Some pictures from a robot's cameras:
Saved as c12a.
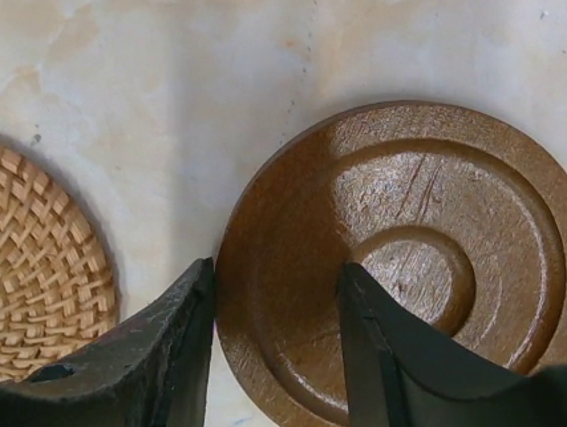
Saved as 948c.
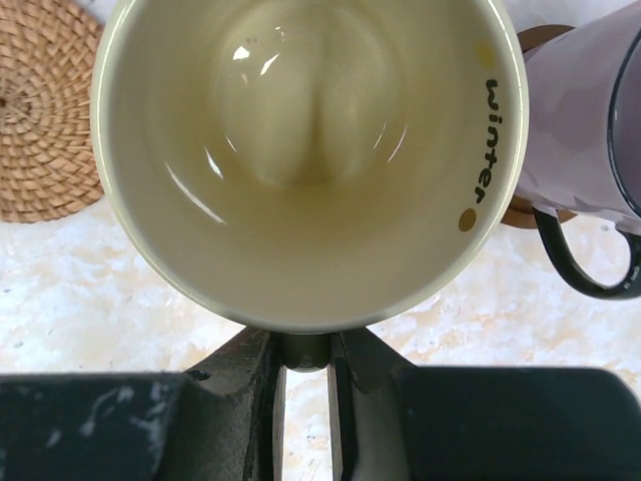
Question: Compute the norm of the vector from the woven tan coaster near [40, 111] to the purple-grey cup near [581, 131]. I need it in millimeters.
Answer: about 225 mm

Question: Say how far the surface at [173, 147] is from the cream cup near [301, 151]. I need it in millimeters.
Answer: about 53 mm

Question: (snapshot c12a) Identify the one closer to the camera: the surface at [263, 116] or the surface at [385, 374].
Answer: the surface at [385, 374]

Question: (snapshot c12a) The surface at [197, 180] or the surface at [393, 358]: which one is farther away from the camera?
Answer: the surface at [197, 180]

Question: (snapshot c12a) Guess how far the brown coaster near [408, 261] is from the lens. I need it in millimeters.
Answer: about 147 mm

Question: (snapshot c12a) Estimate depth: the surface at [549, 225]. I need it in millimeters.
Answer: about 142 mm

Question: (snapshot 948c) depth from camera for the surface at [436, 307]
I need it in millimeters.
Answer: about 240 mm

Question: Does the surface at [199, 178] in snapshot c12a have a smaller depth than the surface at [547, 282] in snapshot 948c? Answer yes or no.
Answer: yes

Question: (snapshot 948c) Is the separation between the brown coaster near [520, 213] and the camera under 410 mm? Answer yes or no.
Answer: yes

